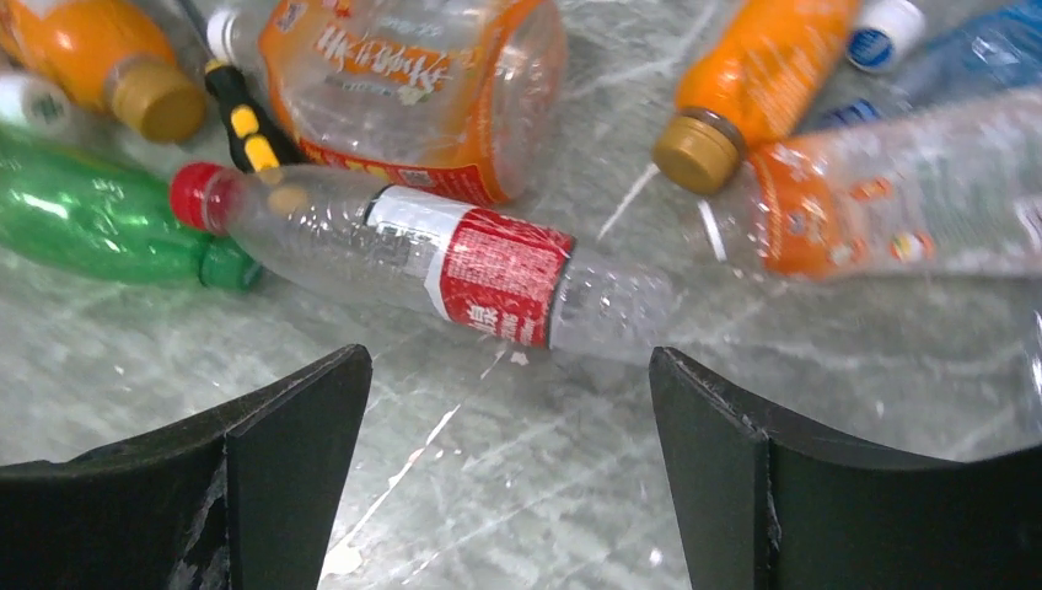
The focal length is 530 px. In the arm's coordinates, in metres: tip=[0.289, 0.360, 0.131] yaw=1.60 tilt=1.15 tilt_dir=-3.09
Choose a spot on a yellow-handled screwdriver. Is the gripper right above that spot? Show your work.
Yellow-handled screwdriver: at (262, 148)
Spot straight below the gripper: (531, 397)
Gap right in the image: about -0.136 m
Gap up in the image: about 0.122 m
Image right, in the arm's axes = (cos(yaw), sin(yaw)) = (cos(1.60), sin(1.60)) = (-0.029, 1.000)
Image up, in the arm's axes = (-sin(yaw), cos(yaw)) = (-1.000, -0.029)
Move = gap right * image right + gap up * image up = -0.136 * (-0.029, 1.000) + 0.122 * (-1.000, -0.029) = (-0.118, -0.140) m
Goal = tip + move = (0.289, 0.360) + (-0.118, -0.140) = (0.171, 0.220) m
Distance to move = sqrt((-0.118)^2 + (-0.140)^2) = 0.183 m
Lined up (within 0.02 m)? 0.183 >= 0.02, so no
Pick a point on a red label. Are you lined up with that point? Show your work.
Red label: at (508, 255)
Spot straight below the gripper: (531, 397)
Gap right in the image: about -0.006 m
Gap up in the image: about 0.048 m
Image right, in the arm's axes = (cos(yaw), sin(yaw)) = (cos(1.60), sin(1.60)) = (-0.029, 1.000)
Image up, in the arm's axes = (-sin(yaw), cos(yaw)) = (-1.000, -0.029)
Move = gap right * image right + gap up * image up = -0.006 * (-0.029, 1.000) + 0.048 * (-1.000, -0.029) = (-0.048, -0.007) m
Goal = tip + move = (0.289, 0.360) + (-0.048, -0.007) = (0.241, 0.353) m
Distance to move = sqrt((-0.048)^2 + (-0.007)^2) = 0.049 m
Lined up (within 0.02 m)? 0.049 >= 0.02, so no
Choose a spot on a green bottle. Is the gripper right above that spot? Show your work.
Green bottle: at (89, 221)
Spot straight below the gripper: (531, 397)
Gap right in the image: about -0.205 m
Gap up in the image: about 0.075 m
Image right, in the arm's axes = (cos(yaw), sin(yaw)) = (cos(1.60), sin(1.60)) = (-0.029, 1.000)
Image up, in the arm's axes = (-sin(yaw), cos(yaw)) = (-1.000, -0.029)
Move = gap right * image right + gap up * image up = -0.205 * (-0.029, 1.000) + 0.075 * (-1.000, -0.029) = (-0.069, -0.207) m
Goal = tip + move = (0.289, 0.360) + (-0.069, -0.207) = (0.220, 0.153) m
Distance to move = sqrt((-0.069)^2 + (-0.207)^2) = 0.218 m
Lined up (within 0.02 m)? 0.218 >= 0.02, so no
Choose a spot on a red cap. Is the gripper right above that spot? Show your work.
Red cap: at (189, 183)
Spot straight below the gripper: (531, 397)
Gap right in the image: about -0.151 m
Gap up in the image: about 0.088 m
Image right, in the arm's axes = (cos(yaw), sin(yaw)) = (cos(1.60), sin(1.60)) = (-0.029, 1.000)
Image up, in the arm's axes = (-sin(yaw), cos(yaw)) = (-1.000, -0.029)
Move = gap right * image right + gap up * image up = -0.151 * (-0.029, 1.000) + 0.088 * (-1.000, -0.029) = (-0.084, -0.154) m
Goal = tip + move = (0.289, 0.360) + (-0.084, -0.154) = (0.205, 0.206) m
Distance to move = sqrt((-0.084)^2 + (-0.154)^2) = 0.175 m
Lined up (within 0.02 m)? 0.175 >= 0.02, so no
